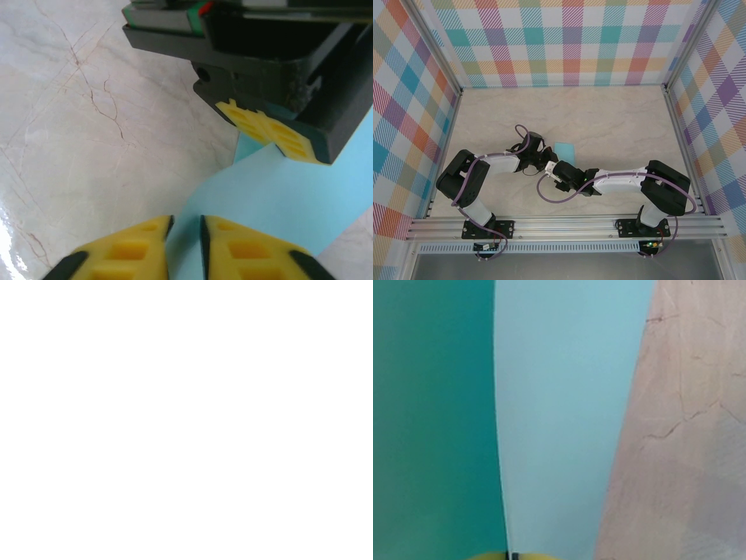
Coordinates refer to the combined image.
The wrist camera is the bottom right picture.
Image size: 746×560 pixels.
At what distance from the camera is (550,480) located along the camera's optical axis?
5.68 inches

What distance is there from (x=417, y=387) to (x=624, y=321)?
0.08m

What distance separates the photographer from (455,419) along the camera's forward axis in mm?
104

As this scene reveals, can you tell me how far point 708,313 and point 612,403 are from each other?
75 mm

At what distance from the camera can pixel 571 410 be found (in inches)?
5.53

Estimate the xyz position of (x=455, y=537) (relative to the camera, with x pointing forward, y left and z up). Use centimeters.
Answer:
(10.4, 2.2, -2.5)

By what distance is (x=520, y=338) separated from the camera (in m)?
0.12

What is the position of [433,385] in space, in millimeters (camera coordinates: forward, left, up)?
(98, 25, 7)

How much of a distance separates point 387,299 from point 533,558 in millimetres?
53

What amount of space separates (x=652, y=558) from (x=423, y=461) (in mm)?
162

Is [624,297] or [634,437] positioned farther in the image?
[634,437]

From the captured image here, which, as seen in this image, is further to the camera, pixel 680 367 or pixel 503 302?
pixel 680 367

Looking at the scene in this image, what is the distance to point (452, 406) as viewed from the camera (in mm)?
103

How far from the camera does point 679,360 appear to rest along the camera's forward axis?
198 mm

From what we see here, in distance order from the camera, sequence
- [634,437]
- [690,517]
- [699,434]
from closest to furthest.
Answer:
[634,437]
[699,434]
[690,517]

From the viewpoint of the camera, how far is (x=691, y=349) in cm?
20.5

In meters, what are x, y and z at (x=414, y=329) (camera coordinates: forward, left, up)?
(0.091, 0.027, 0.017)

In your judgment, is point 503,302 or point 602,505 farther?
point 602,505

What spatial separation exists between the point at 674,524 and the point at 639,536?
0.114 ft

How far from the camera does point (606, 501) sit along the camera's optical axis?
18.2cm

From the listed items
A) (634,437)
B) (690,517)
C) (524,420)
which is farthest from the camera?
(690,517)

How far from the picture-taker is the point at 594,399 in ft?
0.49

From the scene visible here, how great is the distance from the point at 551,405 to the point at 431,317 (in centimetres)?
4.8
